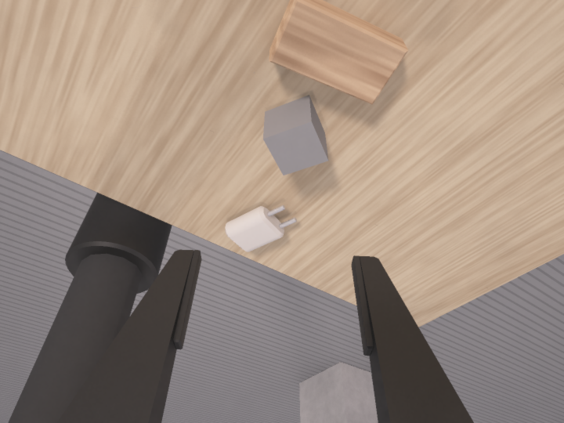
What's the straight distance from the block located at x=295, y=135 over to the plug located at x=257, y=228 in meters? About 0.116 meters
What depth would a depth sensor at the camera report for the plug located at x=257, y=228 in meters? About 0.352 meters
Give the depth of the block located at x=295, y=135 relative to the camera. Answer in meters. About 0.262 meters
